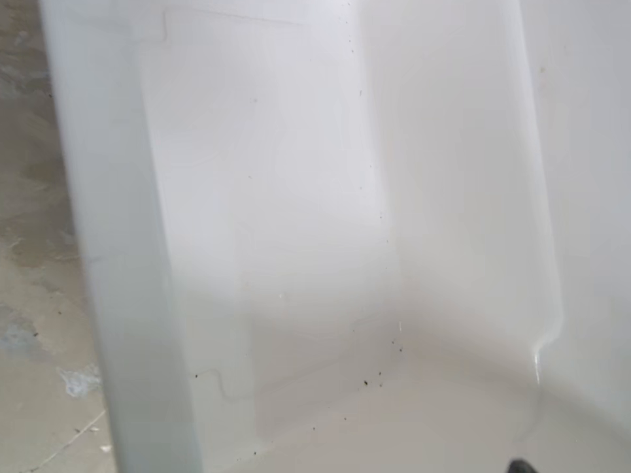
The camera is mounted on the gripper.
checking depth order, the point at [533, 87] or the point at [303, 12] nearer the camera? the point at [533, 87]
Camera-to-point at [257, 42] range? 274 mm
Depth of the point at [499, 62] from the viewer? 239 mm
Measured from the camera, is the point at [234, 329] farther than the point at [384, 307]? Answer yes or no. no
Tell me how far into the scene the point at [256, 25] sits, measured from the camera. 274 mm
